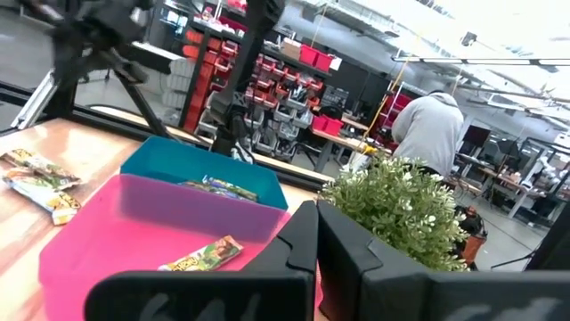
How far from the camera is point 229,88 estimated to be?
0.677 meters

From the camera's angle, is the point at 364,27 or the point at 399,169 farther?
the point at 364,27

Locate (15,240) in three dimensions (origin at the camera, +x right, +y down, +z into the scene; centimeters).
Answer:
(-29.3, 8.4, 31.0)

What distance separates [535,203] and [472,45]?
2.427m

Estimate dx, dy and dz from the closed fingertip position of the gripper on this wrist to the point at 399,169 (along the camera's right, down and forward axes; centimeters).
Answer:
(11.7, -1.0, 21.7)

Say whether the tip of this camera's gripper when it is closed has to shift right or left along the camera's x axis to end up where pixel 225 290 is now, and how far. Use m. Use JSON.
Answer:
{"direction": "left", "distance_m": 0.018}

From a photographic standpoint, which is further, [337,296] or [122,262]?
[122,262]

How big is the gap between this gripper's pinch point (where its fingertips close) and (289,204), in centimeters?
56.0

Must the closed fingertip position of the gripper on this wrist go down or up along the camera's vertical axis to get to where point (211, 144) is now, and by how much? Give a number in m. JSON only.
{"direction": "up", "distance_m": 0.066}

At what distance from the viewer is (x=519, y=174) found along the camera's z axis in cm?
405.5

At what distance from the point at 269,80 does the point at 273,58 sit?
0.176 meters

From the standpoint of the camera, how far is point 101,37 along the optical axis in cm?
41.0

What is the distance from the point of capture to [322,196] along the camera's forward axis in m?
0.349

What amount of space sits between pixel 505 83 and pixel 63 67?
5434 mm

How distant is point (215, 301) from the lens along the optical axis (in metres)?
0.036

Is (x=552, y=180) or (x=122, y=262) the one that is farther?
(x=552, y=180)

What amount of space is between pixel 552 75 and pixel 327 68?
12.777 ft

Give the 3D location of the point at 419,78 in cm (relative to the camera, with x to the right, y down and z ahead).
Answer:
(210.0, -133.9, 456.1)

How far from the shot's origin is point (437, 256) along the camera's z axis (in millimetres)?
296

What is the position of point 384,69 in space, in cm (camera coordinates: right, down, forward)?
(147.0, -140.5, 433.6)

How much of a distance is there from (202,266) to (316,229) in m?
0.312

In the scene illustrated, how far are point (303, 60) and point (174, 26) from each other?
2.459 metres

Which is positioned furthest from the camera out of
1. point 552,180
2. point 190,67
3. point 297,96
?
point 552,180

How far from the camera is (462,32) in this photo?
406.5cm

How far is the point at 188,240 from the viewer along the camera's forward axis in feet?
1.355

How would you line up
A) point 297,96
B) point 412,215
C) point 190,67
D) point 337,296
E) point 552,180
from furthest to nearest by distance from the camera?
point 552,180 > point 190,67 > point 297,96 > point 412,215 > point 337,296

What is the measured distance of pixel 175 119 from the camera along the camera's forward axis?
278.9 centimetres
